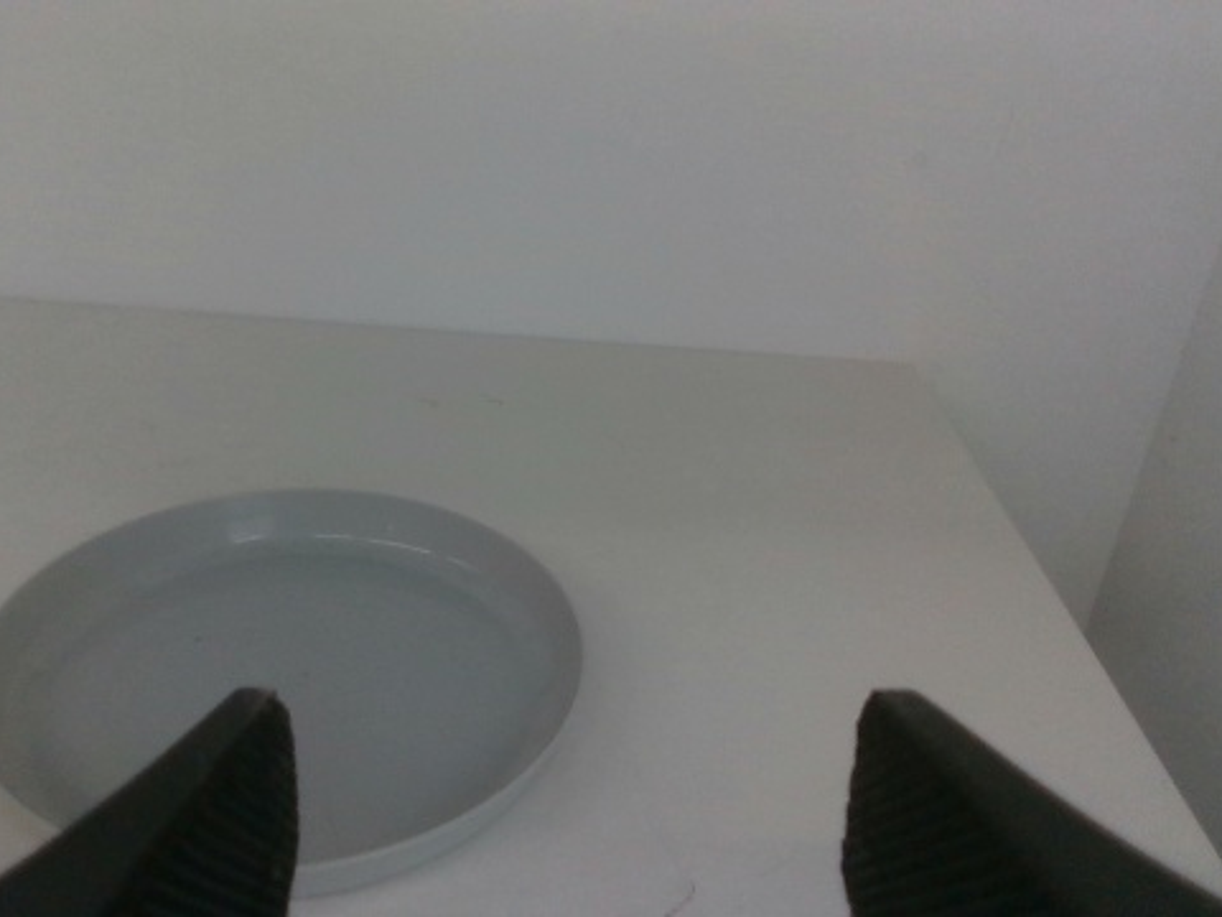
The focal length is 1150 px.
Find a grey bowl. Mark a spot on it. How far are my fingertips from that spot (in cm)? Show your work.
Where the fingertips would meet: at (584, 763), depth: about 11.9 cm
Grey bowl: at (347, 599), depth: about 42.1 cm
Ahead = object depth - fingertip depth = 42.1 - 11.9 = 30.2 cm
Right of the fingertips: about -7.0 cm
Down from the fingertips: about 2.1 cm
Distance = sqrt(ahead^2 + right^2 + down^2) = sqrt(30.2^2 + (-7.0)^2 + 2.1^2) = 31.1 cm
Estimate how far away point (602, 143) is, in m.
0.604
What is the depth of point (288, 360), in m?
0.599
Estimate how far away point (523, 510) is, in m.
0.492
